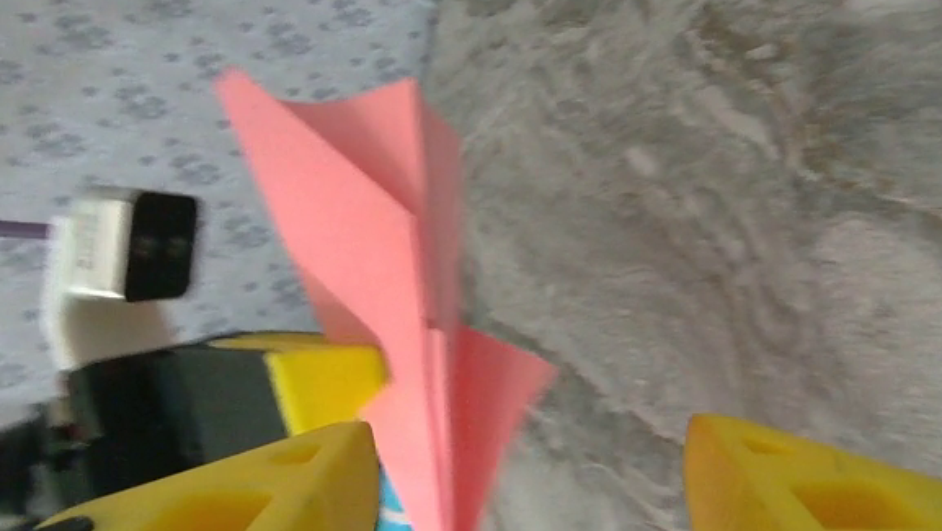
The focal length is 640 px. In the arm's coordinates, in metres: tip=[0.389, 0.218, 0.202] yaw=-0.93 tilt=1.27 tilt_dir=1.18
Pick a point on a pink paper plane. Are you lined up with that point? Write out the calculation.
Pink paper plane: at (356, 175)
Going straight down, the gripper lands: right of the picture
Offset right in the picture ≈ -0.118 m
Offset up in the picture ≈ 0.113 m
Picture right, in the arm's axes = (cos(yaw), sin(yaw)) = (cos(-0.93), sin(-0.93)) = (0.598, -0.802)
Picture up, in the arm's axes = (-sin(yaw), cos(yaw)) = (0.802, 0.598)
Move = offset right · picture right + offset up · picture up = -0.118 · (0.598, -0.802) + 0.113 · (0.802, 0.598) = (0.020, 0.162) m
Goal = tip + move = (0.389, 0.218) + (0.020, 0.162) = (0.409, 0.380) m
Length of the move = √(0.020² + 0.162²) = 0.163 m
Lined up (within 0.02 m)? 0.163 ≥ 0.02, so no
